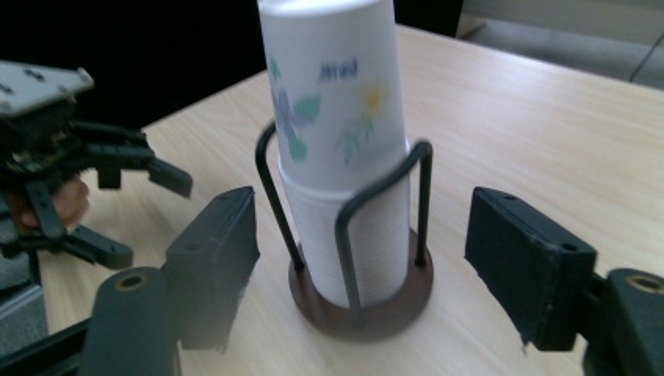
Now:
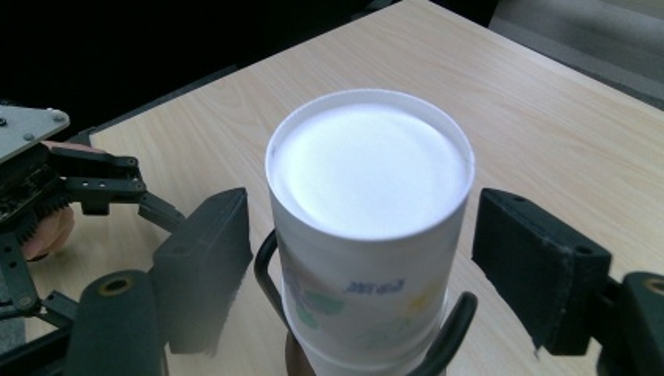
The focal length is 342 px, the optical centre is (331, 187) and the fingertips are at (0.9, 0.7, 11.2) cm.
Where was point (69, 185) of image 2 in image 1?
[88, 150]
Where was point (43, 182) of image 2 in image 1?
[67, 144]
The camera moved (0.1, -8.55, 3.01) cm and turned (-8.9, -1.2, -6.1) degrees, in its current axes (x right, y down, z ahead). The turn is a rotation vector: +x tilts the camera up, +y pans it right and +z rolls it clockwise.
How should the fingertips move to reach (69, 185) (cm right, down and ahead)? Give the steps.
Match in image 1: (88, 150)
Lens distortion: small
Corrected for the turn = (88, 150) rotated by (8.9, 1.2, 6.1) degrees = (99, 70)
Disparity in y = 70 - 185 = -115 px
Pixels from centre = 70 - 187 = -117 px
Depth = (focal length * move down - pixels from centre * move ahead) / disparity = (342 * (-8.55) - (-117) * 3.01) / (-115) = (-2924.1 - (-352.17)) / (-115) = -2571.93 / (-115) = 22.4 cm
Right of the camera ~ -17.4 cm
Down from the camera ~ -0.1 cm
Offset = (right, down, depth) - fingertips = (-17.4, -0.1, 22.4) - (0.9, 0.7, 11.2) = (-18.3, -0.8, 11.2) cm
Between the fingers? no
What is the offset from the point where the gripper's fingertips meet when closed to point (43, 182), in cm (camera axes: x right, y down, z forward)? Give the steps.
Match in image 1: (67, 144)
Lens distortion: small
Corrected for the turn = (67, 144) rotated by (8.9, 1.2, 6.1) degrees = (77, 61)
Disparity in y = 61 - 182 = -121 px
Pixels from centre = 61 - 187 = -126 px
Depth = (focal length * move down - pixels from centre * move ahead) / disparity = (342 * (-8.55) - (-126) * 3.01) / (-121) = (-2924.1 - (-379.26)) / (-121) = -2544.84 / (-121) = 21.0 cm
Right of the camera ~ -17.9 cm
Down from the camera ~ -0.3 cm
Offset = (right, down, depth) - fingertips = (-17.9, -0.3, 21.0) - (0.9, 0.7, 11.2) = (-18.8, -1.0, 9.8) cm
Between the fingers? no
